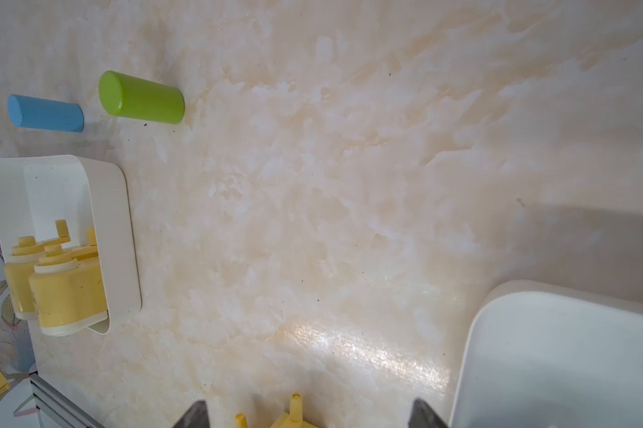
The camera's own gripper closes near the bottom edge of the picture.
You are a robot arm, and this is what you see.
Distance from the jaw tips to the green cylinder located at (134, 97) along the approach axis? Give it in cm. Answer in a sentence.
The axial distance from the jaws to the green cylinder located at (134, 97) is 19.1 centimeters.

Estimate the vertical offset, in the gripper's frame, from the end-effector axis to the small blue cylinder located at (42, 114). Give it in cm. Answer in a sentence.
In the gripper frame, the vertical correction needed to align with the small blue cylinder located at (42, 114) is 7.2 centimeters up.

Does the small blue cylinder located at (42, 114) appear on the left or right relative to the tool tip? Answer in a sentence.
Measured against the claw, the small blue cylinder located at (42, 114) lies left.

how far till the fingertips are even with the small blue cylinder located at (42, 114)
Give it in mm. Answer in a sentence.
The forward offset of the small blue cylinder located at (42, 114) from the gripper's fingertips along the gripper's axis is 275 millimeters.

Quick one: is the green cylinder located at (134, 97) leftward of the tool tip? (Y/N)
Y

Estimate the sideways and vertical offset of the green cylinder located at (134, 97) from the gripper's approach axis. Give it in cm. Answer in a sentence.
The alignment correction needed for the green cylinder located at (134, 97) in the gripper frame is 13.7 centimeters left and 8.7 centimeters up.

